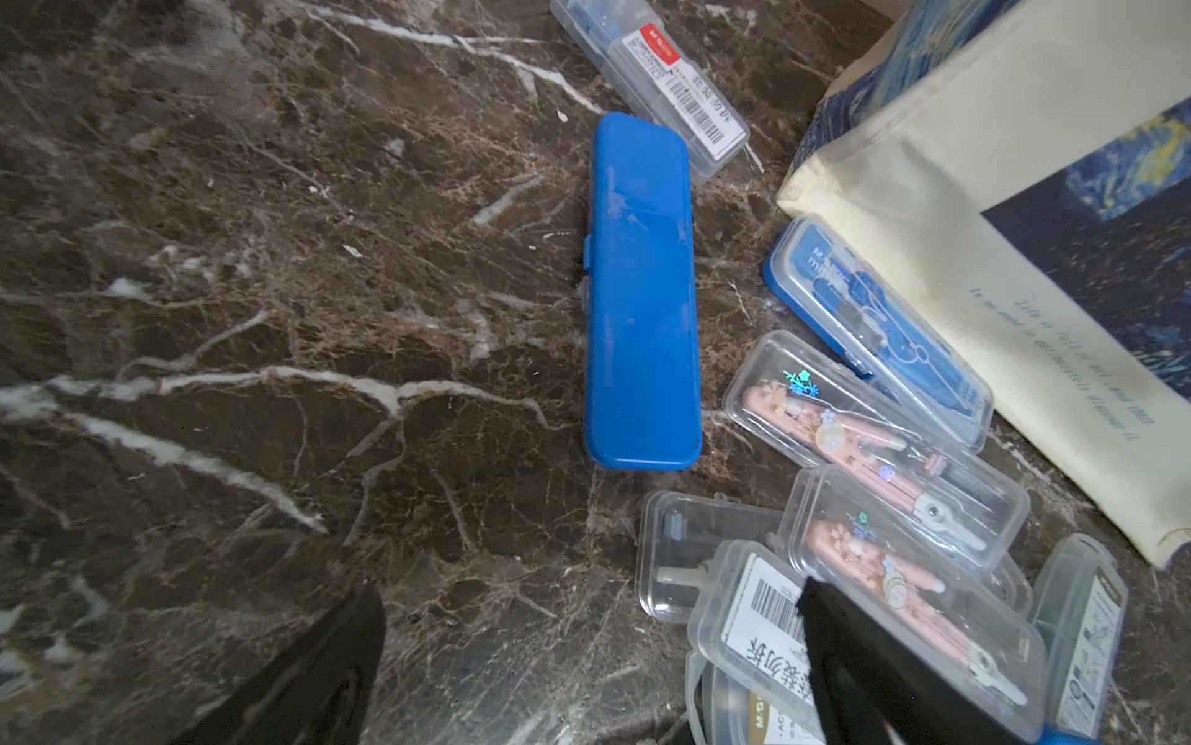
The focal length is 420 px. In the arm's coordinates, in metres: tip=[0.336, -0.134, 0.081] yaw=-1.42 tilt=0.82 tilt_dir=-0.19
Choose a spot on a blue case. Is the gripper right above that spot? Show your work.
Blue case: at (641, 291)
Going straight down, the gripper lands at: (528, 566)
Error right in the picture ≈ 0.041 m
Error up in the picture ≈ 0.106 m
Picture right, in the arm's axes = (cos(yaw), sin(yaw)) = (cos(-1.42), sin(-1.42)) = (0.150, -0.989)
Picture up, in the arm's axes = (-sin(yaw), cos(yaw)) = (0.989, 0.150)
Move = error right * picture right + error up * picture up = 0.041 * (0.150, -0.989) + 0.106 * (0.989, 0.150) = (0.111, -0.025) m
Goal = tip + move = (0.336, -0.134) + (0.111, -0.025) = (0.447, -0.159) m
Length of the move = sqrt(0.111^2 + (-0.025)^2) = 0.114 m
Lined up (within 0.02 m)? 0.114 >= 0.02, so no
